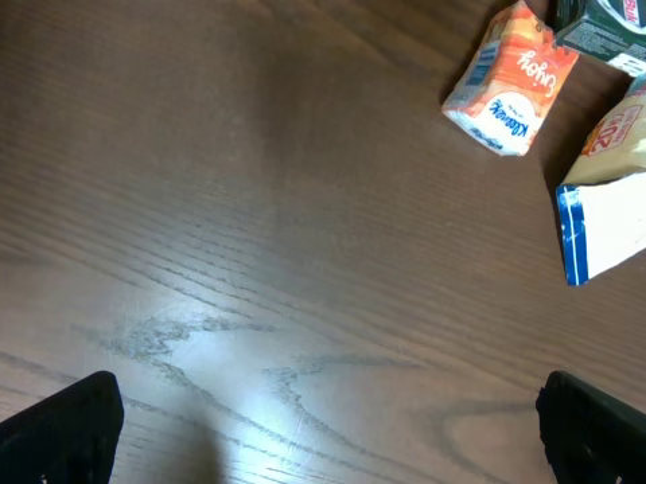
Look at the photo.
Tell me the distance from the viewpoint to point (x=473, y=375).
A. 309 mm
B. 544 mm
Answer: A
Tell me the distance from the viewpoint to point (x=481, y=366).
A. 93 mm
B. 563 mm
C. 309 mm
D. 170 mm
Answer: C
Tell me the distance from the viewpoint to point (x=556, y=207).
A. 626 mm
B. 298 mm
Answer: B
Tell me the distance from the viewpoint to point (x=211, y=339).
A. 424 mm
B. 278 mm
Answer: B
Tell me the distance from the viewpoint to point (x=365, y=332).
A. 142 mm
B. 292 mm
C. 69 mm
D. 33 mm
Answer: B
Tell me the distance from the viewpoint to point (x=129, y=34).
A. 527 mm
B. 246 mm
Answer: B
